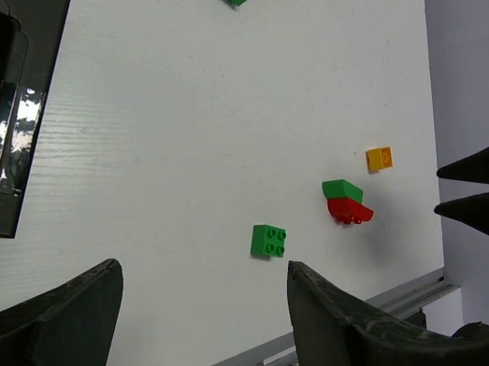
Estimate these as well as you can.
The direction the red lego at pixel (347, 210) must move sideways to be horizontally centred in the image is left.
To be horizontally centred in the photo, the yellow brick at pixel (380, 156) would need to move left.
